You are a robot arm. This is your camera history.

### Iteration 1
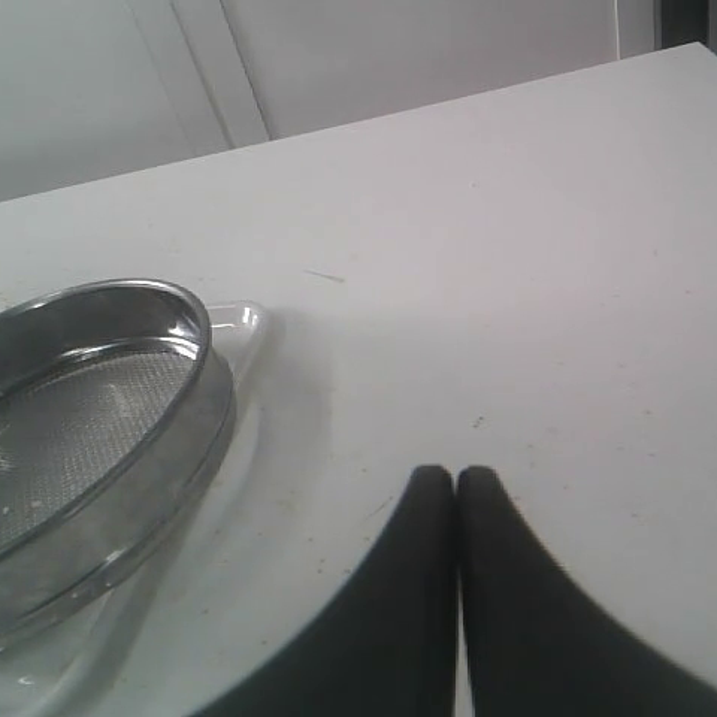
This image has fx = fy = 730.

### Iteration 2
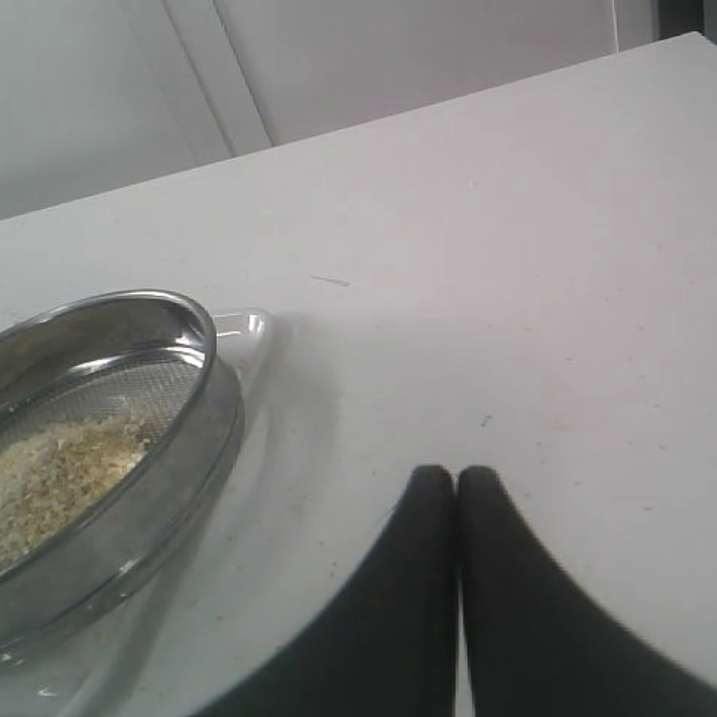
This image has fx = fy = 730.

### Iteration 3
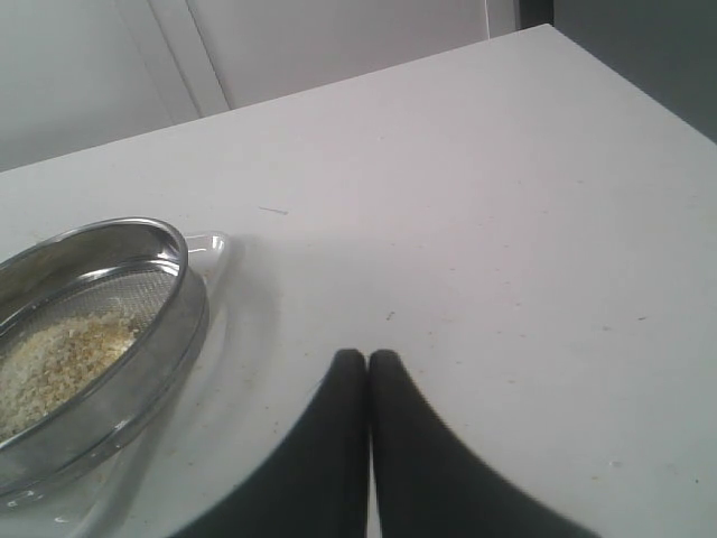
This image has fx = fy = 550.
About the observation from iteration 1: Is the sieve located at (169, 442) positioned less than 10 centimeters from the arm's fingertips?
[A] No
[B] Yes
[A]
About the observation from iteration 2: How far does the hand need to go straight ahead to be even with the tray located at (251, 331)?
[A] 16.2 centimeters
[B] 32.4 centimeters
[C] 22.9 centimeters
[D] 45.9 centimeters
[B]
